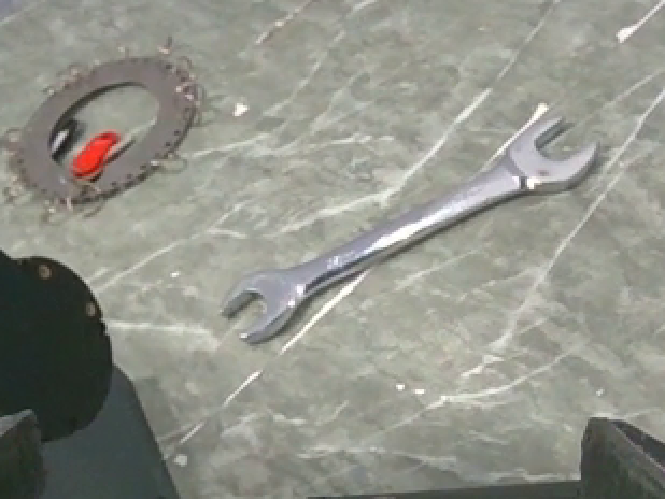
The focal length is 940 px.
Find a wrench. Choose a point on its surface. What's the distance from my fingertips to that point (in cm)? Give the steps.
Where the fingertips would meet: pixel (312, 440), depth ≈ 14.9 cm
Wrench: pixel (517, 175), depth ≈ 51.2 cm
Forward = object depth − fingertip depth = 51.2 − 14.9 = 36.3 cm
Right of the fingertips ≈ 9.9 cm
Down from the fingertips ≈ -9.9 cm
Distance = √(forward² + right² + down²) = √(36.3² + 9.9² + (-9.9)²) = 38.9 cm
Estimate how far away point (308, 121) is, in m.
0.604
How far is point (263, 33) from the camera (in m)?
0.674
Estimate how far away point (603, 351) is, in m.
0.446
